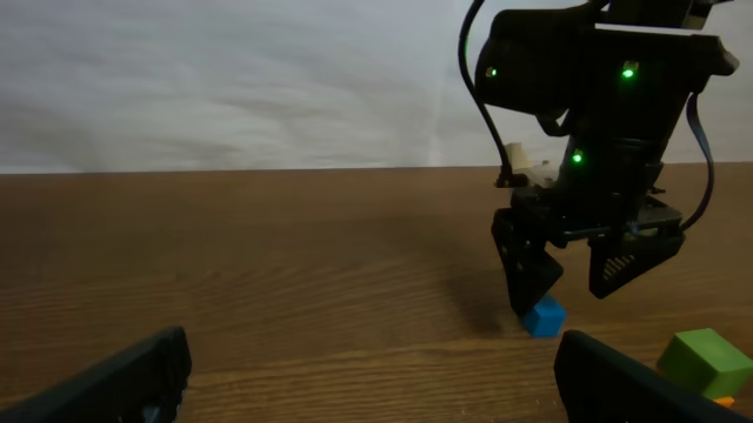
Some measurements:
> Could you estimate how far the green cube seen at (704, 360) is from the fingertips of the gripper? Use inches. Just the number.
9.4
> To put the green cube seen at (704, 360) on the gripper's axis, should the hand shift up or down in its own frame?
down
